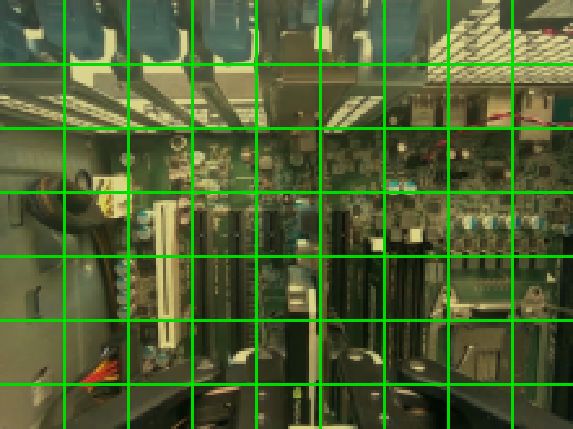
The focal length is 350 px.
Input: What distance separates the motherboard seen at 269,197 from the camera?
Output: roughly 0.211 metres
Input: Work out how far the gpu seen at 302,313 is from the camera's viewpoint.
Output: roughly 0.117 metres
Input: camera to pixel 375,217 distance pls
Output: roughly 0.210 metres
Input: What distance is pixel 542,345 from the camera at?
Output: roughly 0.221 metres
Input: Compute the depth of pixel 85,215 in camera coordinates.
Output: roughly 0.162 metres
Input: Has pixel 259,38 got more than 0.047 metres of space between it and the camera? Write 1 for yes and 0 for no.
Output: 1
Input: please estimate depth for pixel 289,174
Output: roughly 0.210 metres
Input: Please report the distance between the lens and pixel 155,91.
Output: roughly 0.113 metres
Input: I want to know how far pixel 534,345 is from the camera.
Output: roughly 0.221 metres
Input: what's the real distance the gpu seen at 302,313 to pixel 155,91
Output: roughly 0.087 metres
